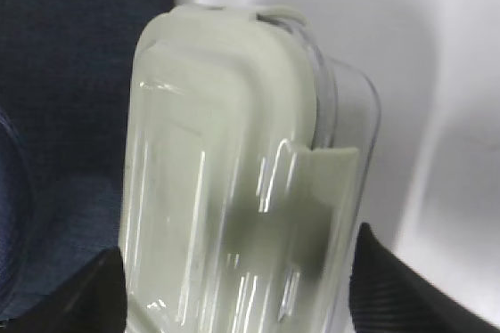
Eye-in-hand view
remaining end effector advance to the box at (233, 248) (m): 0.008
